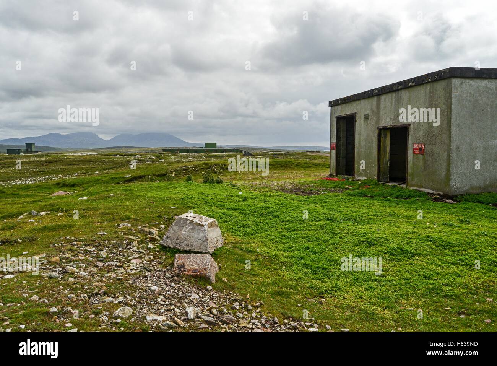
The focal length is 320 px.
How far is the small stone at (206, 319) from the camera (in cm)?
638.3
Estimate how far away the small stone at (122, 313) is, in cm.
597.7
